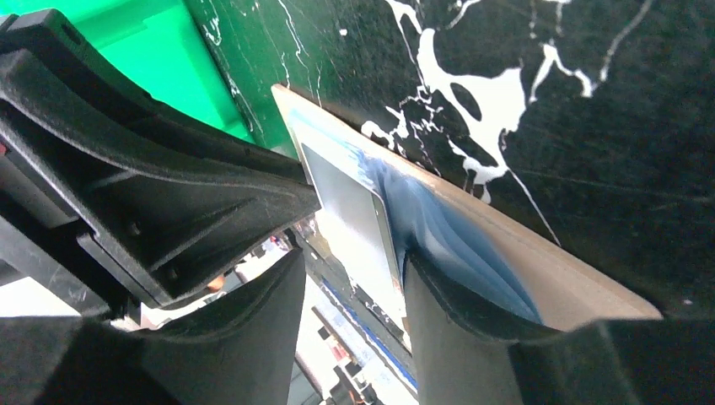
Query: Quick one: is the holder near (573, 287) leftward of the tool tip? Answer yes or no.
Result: no
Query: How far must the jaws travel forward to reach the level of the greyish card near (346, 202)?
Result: 0.8 in from the fingertips.
